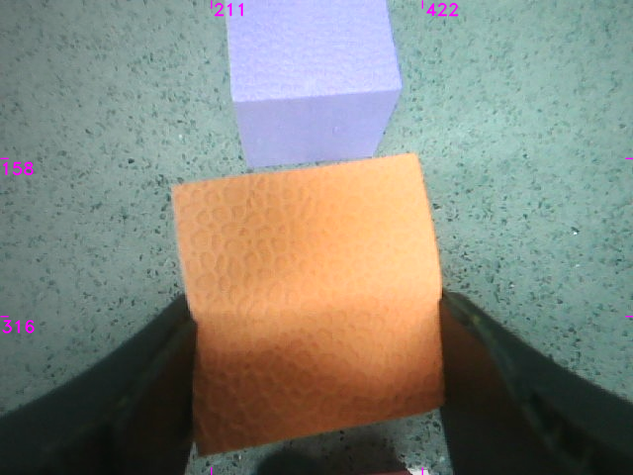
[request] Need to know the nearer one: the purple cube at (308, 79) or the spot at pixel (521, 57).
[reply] The purple cube at (308, 79) sits closer.
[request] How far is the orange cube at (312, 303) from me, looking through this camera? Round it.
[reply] Close to 4 in.
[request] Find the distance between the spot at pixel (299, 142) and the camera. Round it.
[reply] 8 in from the camera.
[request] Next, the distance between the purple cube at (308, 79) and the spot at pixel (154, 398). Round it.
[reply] roughly 5 in
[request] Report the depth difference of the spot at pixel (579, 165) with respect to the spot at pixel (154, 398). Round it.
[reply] 6 in more distance.
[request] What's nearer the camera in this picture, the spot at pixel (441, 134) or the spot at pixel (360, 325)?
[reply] The spot at pixel (360, 325), by the look of it.
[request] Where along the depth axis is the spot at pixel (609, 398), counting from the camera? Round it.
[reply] 3 in or so.
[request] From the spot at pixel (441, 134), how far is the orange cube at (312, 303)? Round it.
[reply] Roughly 6 in in a straight line.
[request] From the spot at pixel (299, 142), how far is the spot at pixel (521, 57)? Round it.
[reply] Roughly 5 in in a straight line.
